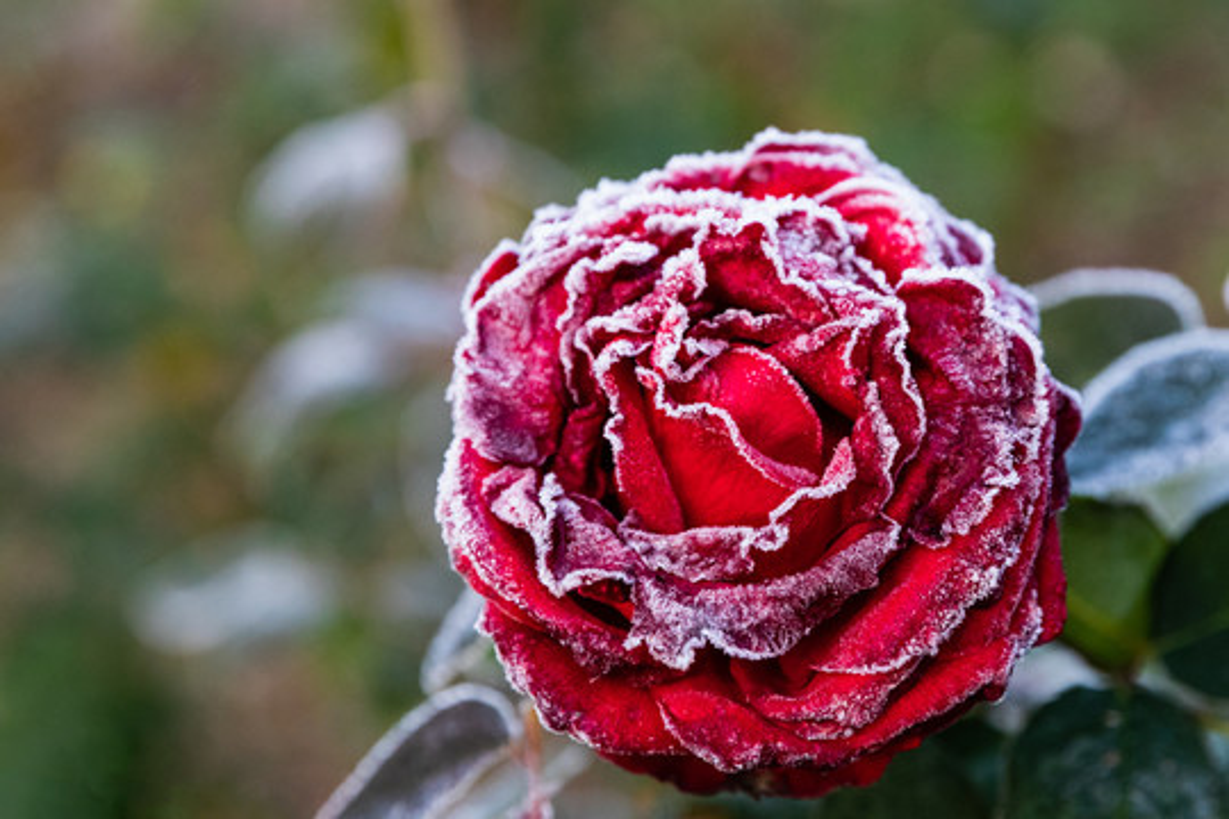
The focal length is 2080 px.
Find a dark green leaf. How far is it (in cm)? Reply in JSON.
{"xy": [1109, 317], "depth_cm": 26.6}
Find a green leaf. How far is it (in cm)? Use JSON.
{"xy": [1109, 581], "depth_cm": 25.4}
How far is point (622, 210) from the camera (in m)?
0.218
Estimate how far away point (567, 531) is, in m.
0.208
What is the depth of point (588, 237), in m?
0.216
